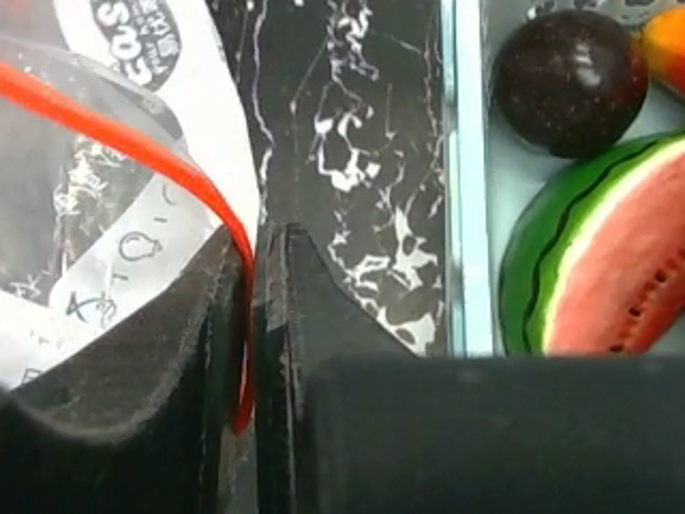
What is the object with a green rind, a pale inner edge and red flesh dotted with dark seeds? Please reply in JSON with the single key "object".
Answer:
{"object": "watermelon slice"}
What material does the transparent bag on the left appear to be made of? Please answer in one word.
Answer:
Plastic
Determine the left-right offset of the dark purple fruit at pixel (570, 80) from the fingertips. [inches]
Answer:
Something like 4.8 in right.
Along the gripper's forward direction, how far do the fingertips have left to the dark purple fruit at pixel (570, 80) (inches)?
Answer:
Looks like 6.2 in.
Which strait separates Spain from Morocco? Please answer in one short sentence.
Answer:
The Strait of Gibraltar separates Spain from Morocco.
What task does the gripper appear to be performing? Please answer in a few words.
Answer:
Gripping the red edge of a bag
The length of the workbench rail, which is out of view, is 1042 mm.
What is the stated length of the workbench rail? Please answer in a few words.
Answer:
1042 mm
